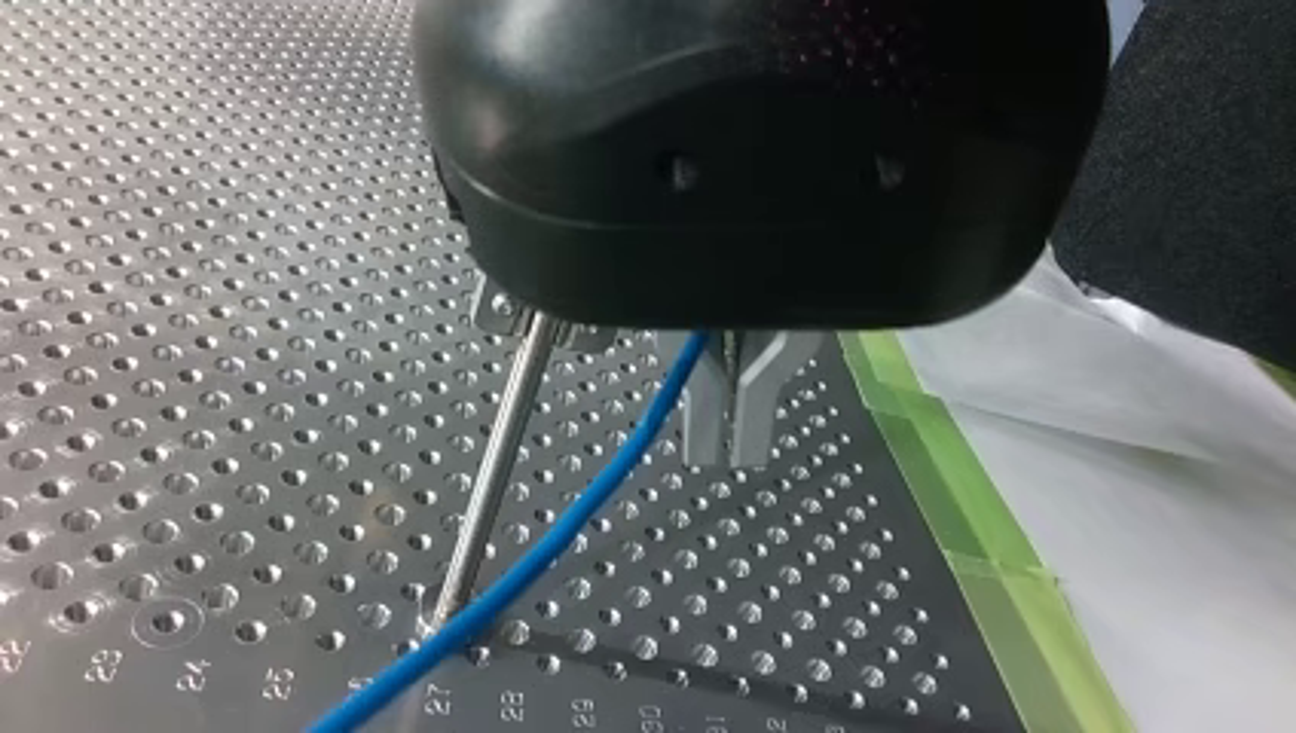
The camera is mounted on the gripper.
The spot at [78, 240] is 0in above the table.
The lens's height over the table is 8in.
